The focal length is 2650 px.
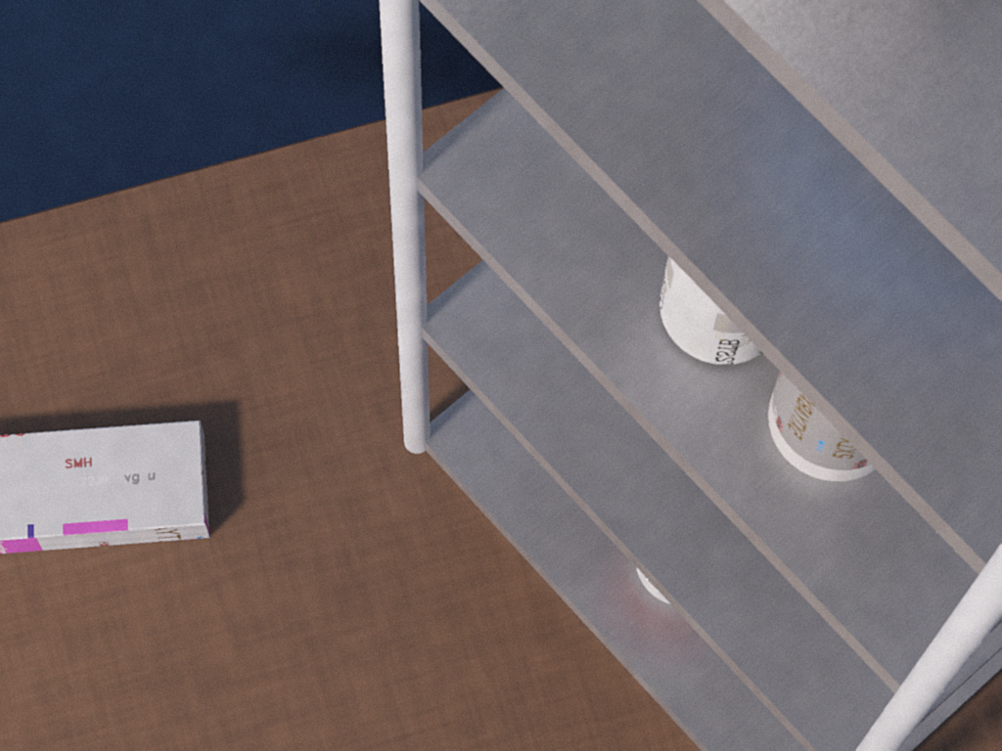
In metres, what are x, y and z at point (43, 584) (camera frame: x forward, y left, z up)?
(1.465, 0.253, -0.115)

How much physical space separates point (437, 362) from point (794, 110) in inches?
23.09

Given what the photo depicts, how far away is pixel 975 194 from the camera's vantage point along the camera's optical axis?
0.741 meters

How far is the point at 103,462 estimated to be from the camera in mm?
1461

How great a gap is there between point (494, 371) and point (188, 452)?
0.238 metres

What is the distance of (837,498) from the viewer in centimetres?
109.3

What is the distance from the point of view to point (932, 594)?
1.080m

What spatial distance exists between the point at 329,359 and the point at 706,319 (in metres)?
0.483

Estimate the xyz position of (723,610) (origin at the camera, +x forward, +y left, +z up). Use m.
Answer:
(1.264, -0.106, -0.112)

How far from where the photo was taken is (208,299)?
152.3cm

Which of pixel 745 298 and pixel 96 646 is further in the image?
pixel 96 646

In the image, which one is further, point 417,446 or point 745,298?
point 417,446

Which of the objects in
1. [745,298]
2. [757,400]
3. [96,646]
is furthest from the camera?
[96,646]

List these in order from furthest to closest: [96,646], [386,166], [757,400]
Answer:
1. [386,166]
2. [96,646]
3. [757,400]

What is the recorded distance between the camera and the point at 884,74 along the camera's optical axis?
2.472 feet

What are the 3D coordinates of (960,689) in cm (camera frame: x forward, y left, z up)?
(144.0, -24.9, -17.1)

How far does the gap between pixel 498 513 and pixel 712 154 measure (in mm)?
553

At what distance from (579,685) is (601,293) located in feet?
1.272

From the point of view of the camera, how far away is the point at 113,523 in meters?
1.450

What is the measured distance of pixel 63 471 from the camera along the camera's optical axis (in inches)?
57.44

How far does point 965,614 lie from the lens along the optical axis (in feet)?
3.030

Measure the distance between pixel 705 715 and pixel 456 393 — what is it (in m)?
0.232
